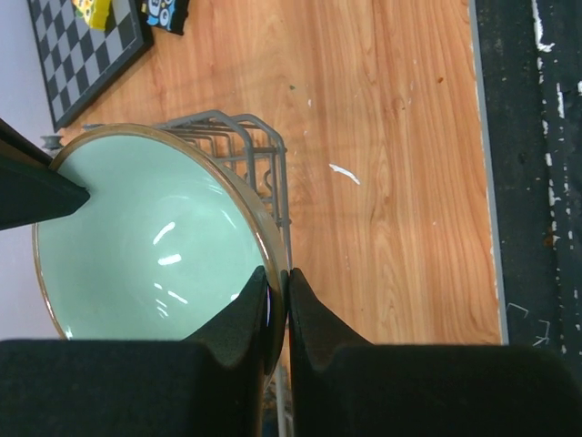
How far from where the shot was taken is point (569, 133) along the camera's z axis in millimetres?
236

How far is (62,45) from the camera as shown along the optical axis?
2.003 ft

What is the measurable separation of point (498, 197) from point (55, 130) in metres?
0.691

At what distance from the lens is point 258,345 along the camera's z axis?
73 millimetres

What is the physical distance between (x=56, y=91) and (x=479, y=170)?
664 millimetres

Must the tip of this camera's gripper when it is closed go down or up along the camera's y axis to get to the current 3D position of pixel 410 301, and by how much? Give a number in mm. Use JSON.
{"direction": "down", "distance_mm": 46}

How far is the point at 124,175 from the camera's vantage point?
0.160 metres

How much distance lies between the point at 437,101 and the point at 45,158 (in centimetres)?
24.6

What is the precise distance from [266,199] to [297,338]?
31.7cm

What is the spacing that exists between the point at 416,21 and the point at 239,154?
0.675ft

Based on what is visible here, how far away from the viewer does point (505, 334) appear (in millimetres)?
273

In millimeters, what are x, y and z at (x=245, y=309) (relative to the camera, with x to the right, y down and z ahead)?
(-11, 22, 96)

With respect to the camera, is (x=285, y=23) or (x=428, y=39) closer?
(x=428, y=39)

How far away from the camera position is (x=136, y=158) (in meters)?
0.152

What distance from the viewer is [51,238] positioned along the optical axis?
6.55 inches

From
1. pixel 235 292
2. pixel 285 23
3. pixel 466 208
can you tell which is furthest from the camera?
pixel 285 23

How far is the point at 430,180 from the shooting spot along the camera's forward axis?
11.48 inches

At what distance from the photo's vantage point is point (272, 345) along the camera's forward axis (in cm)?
12.1

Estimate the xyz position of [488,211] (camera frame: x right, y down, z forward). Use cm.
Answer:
(13.4, -0.5, 26.9)

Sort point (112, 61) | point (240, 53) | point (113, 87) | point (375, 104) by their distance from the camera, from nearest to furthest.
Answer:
1. point (375, 104)
2. point (240, 53)
3. point (112, 61)
4. point (113, 87)

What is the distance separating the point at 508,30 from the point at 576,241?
13.9 centimetres

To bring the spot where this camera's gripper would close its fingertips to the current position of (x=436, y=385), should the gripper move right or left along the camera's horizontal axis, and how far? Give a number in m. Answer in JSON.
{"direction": "right", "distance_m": 0.017}

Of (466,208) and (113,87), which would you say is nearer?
(466,208)

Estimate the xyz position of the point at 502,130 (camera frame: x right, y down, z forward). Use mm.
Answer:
(140, -58, 264)

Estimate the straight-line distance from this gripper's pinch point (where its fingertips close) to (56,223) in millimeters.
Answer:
100

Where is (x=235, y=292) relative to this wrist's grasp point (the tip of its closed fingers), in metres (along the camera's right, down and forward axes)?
(-0.019, 0.012, 0.022)
